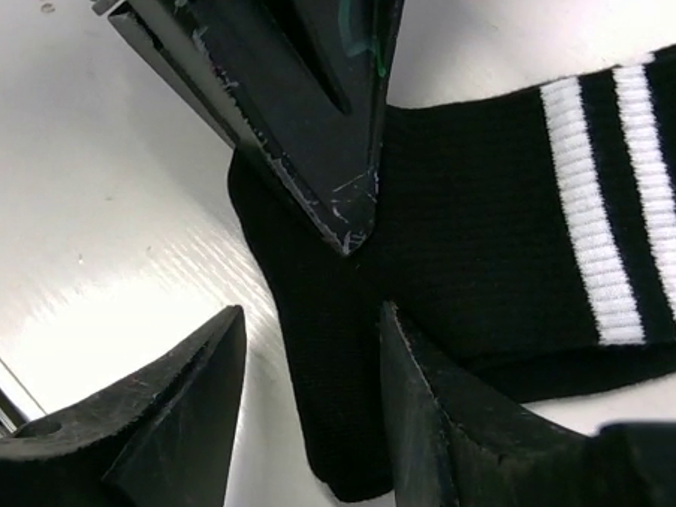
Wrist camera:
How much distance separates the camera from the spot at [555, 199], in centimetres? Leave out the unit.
16.0
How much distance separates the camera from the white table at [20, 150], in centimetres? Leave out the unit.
18.0
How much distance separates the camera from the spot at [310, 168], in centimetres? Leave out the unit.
14.1
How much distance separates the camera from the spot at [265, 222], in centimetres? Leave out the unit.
16.4
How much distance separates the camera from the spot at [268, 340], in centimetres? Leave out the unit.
16.3
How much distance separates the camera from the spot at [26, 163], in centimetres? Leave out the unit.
17.9
